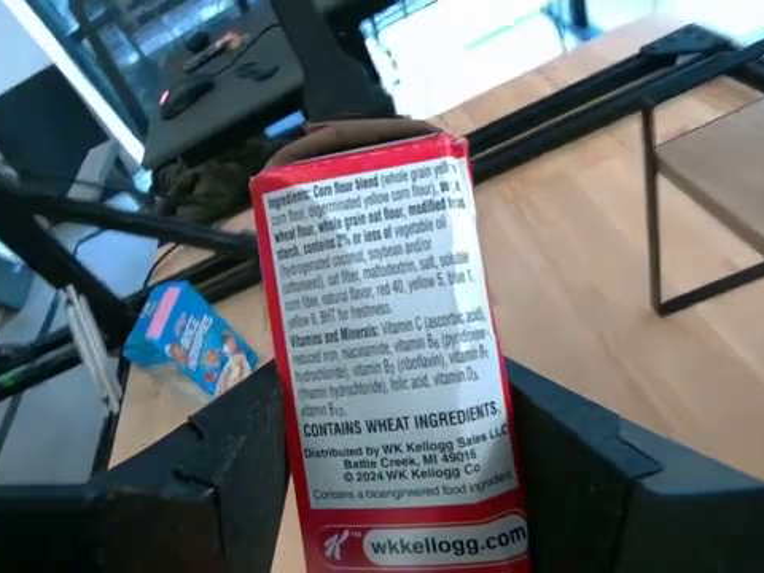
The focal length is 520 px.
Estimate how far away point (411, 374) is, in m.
0.083
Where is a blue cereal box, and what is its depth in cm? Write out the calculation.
Pixel: (182, 339)
Edges: (156, 378), (219, 315)
Apparent span = √((219 − 156)² + (378 − 315)²) = 89 px
Actual span ≈ 7.9 cm
Distance = focal length × actual span ÷ apparent span = 520 × 7.9 ÷ 89 = 46.2 cm
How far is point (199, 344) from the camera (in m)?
0.457
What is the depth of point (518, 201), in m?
0.527
